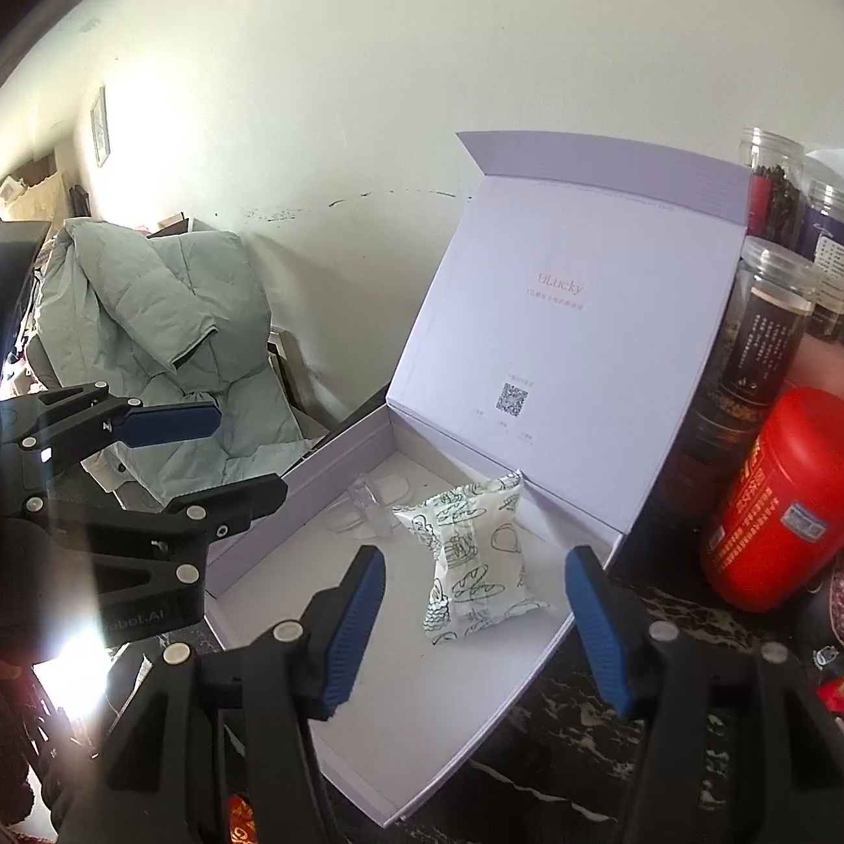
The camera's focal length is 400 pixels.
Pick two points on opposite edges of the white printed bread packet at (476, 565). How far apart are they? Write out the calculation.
Actual size ≈ 9.4 cm
Opposite edges: (455, 488), (493, 624)
Size in pixels = √((493 − 455)² + (624 − 488)²) = 141 px
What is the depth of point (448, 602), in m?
0.23
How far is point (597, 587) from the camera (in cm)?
9.2
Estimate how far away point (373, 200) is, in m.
0.46
